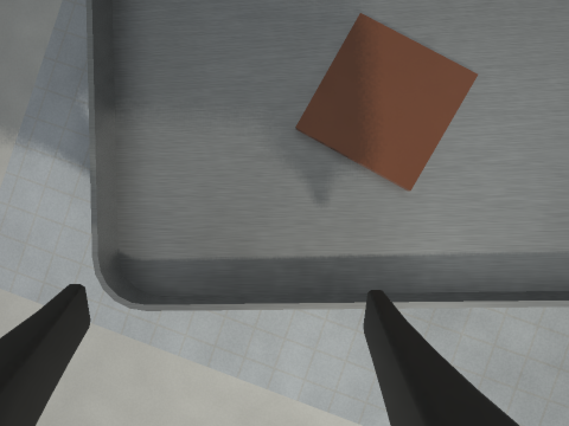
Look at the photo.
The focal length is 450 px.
[INFO] the tile at pixel (385, 102) to the tray at pixel (328, 223) dist: 5.0 centimeters
[INFO] distance from the spot at pixel (158, 289) to the spot at pixel (428, 305): 10.1 centimeters
[INFO] camera-to-tray at pixel (328, 223) distance: 17.4 centimeters
[INFO] the spot at pixel (128, 53) to the spot at pixel (441, 11) dist: 12.2 centimeters
[INFO] spatial distance the spot at pixel (417, 137) to the spot at pixel (282, 296): 7.8 centimeters
[INFO] distance camera to the tile at pixel (385, 102): 16.9 centimeters
[INFO] depth at the spot at pixel (417, 137): 16.9 centimeters
